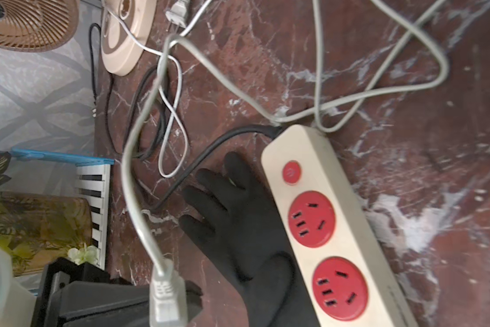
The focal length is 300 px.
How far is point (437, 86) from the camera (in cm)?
17.8
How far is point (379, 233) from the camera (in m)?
0.200
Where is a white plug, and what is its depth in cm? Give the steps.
Location: (167, 294)
Opposite edges: (149, 296), (186, 296)
Apparent span = 186 − 149 = 37 px
Actual span ≈ 1.8 cm
Distance from the camera = focal length × actual span ÷ apparent span = 300 × 1.8 ÷ 37 = 14.6 cm
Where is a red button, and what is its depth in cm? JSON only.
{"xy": [291, 173], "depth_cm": 22.2}
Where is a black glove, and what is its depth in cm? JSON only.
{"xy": [238, 235], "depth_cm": 28.3}
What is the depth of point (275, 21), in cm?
28.2
